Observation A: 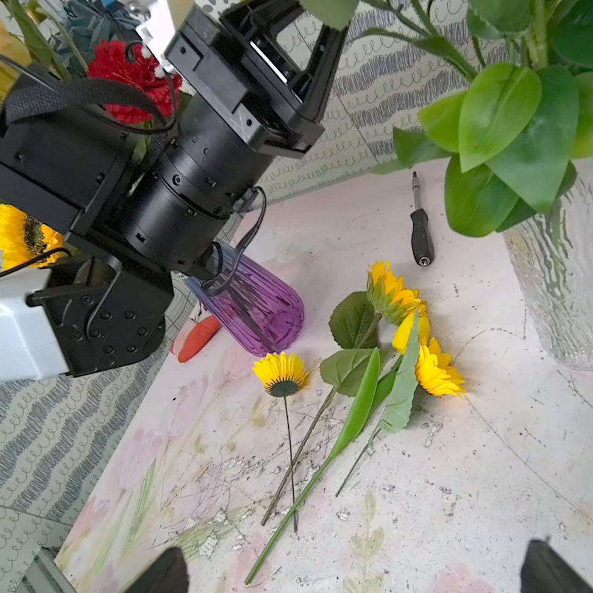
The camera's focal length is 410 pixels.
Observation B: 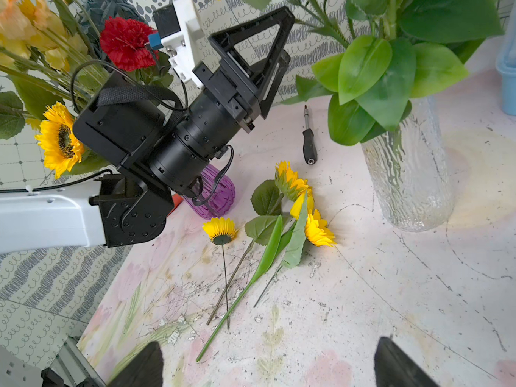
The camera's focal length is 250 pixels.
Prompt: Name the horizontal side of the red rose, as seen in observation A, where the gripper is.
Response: right

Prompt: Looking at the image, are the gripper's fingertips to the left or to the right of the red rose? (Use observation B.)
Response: right

